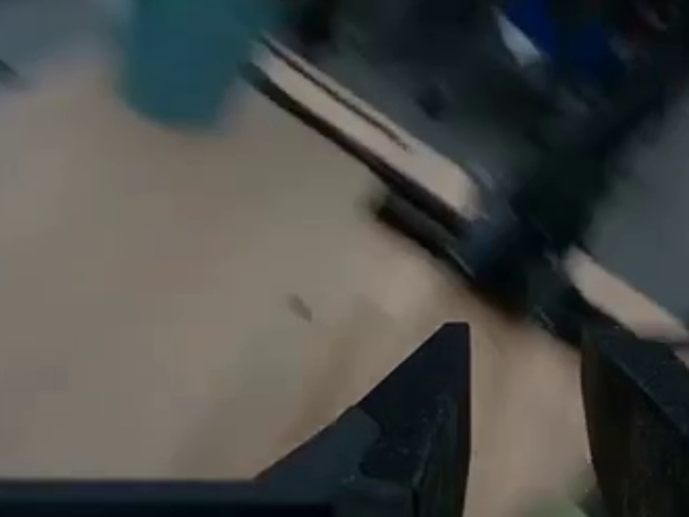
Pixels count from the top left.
### How far back from the lens is the surface at (451, 221)? [inches] Roughly is fine.
29 in.

### Give me the depth of the surface at (422, 92). [inches] Roughly is fine.
108 in.

### From where this photo was taken, how far away is the surface at (488, 202)? [inches] Roughly is fine.
30 in.

### Camera-to-surface at (21, 283) range? [inches] Roughly is fine.
13 in.

### Which of these two is further from the camera: the surface at (621, 480), the surface at (67, 337)?
The surface at (67, 337).

